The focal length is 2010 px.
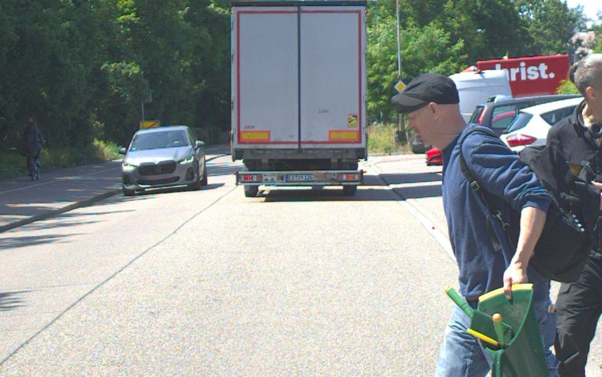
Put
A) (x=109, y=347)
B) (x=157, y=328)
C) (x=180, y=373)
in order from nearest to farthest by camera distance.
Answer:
1. (x=180, y=373)
2. (x=109, y=347)
3. (x=157, y=328)

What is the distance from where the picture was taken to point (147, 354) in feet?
44.0

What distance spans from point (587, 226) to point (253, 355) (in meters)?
6.40

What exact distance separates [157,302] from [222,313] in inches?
47.8

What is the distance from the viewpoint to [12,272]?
852 inches

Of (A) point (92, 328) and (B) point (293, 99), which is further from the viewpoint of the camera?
(B) point (293, 99)

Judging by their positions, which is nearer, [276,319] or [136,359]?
[136,359]

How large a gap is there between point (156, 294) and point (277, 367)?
17.1ft

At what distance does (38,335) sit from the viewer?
48.5 ft

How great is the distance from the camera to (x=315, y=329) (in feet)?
48.9

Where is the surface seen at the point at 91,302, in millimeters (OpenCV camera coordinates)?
(-1794, 972, 17199)

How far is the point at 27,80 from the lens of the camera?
6539cm

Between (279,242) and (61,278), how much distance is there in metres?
4.69

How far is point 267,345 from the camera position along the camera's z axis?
13.8 meters

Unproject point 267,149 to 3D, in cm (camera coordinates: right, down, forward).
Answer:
(-62, -72, 3745)

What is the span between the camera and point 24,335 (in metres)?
14.8

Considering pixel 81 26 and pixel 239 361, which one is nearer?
pixel 239 361

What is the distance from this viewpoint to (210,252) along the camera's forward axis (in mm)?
22790

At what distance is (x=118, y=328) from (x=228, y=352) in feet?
5.81

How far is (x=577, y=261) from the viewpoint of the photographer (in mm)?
7157

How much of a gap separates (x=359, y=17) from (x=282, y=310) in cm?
2132

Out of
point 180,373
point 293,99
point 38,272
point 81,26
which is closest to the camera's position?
point 180,373

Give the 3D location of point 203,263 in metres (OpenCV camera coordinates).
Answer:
(-1.03, 0.79, 21.25)
